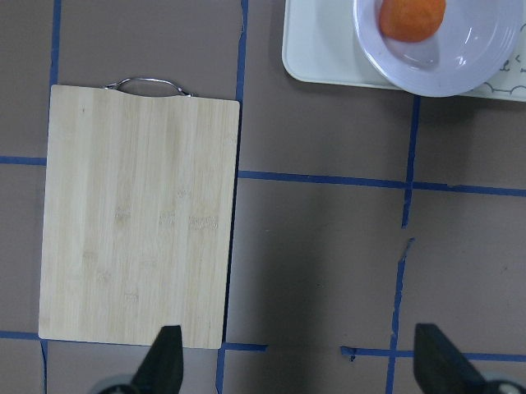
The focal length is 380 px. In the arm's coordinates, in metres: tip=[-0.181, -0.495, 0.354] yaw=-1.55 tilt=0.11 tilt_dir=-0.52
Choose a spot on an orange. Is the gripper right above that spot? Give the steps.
Orange: at (409, 20)
Spot straight below the gripper: (261, 236)
Offset right in the picture ≈ 0.178 m
Offset up in the picture ≈ 0.258 m
Picture right, in the arm's axes = (cos(yaw), sin(yaw)) = (cos(-1.55), sin(-1.55)) = (0.021, -1.000)
Picture up, in the arm's axes = (-sin(yaw), cos(yaw)) = (1.000, 0.021)
Move = offset right · picture right + offset up · picture up = 0.178 · (0.021, -1.000) + 0.258 · (1.000, 0.021) = (0.262, -0.173) m
Goal = tip + move = (-0.181, -0.495) + (0.262, -0.173) = (0.081, -0.668) m
Length of the move = √(0.262² + (-0.173)²) = 0.314 m
Lined up (within 0.02 m)? 0.314 ≥ 0.02, so no
